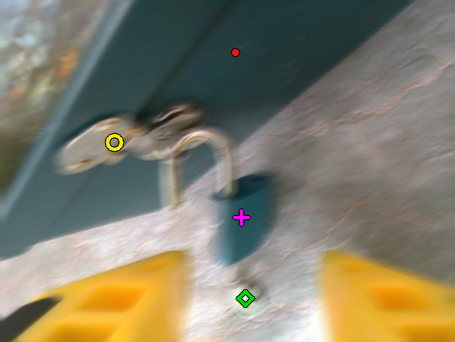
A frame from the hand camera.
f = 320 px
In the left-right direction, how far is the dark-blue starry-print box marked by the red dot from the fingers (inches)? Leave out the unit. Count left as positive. 0.2
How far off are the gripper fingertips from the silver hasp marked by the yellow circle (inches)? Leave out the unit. 2.1
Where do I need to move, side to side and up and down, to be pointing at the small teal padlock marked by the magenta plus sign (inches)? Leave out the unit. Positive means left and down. (0.2, -0.2)
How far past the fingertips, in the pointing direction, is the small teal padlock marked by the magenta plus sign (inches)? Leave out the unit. 0.6
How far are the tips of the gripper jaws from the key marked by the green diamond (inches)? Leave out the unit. 1.8
